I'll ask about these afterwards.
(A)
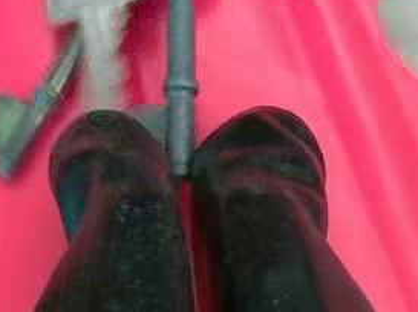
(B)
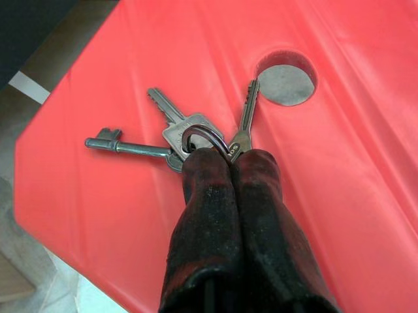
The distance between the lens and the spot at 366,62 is 11.8 cm.
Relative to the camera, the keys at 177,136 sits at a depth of 12.7 cm.
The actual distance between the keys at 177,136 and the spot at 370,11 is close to 11.1 cm.
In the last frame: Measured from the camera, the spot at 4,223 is 65.1 cm away.
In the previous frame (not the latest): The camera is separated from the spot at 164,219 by 7.0 cm.
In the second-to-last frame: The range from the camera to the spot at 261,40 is 12.9 cm.
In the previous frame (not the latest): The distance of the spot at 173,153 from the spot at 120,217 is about 4.3 cm.
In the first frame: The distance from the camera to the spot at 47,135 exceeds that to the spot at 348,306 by 5.9 cm.
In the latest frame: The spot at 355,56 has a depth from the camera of 12.0 cm.
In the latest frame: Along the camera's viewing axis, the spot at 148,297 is 10.0 cm out.
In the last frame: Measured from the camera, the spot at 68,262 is 11.7 cm away.
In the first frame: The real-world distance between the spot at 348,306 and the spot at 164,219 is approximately 2.1 cm.
